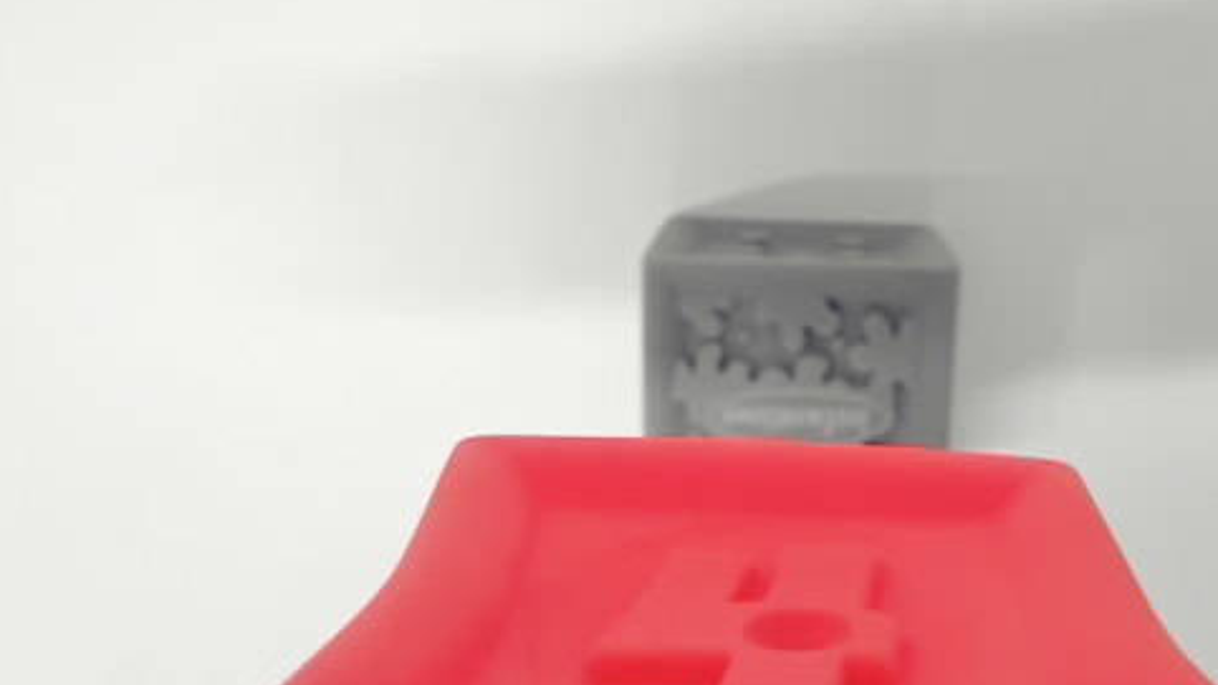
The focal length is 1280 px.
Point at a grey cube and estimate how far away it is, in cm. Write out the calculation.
Pixel: (789, 327)
Opposite edges: (645, 324), (953, 336)
Apparent size = sqrt((953 - 645)**2 + (336 - 324)**2) = 308 px
True size ~ 5.4 cm
Distance = focal length * true size / apparent size = 1280 * 5.4 / 308 = 22.4 cm
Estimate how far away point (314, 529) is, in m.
0.288
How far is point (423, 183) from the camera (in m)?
0.265
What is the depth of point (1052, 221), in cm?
26.5
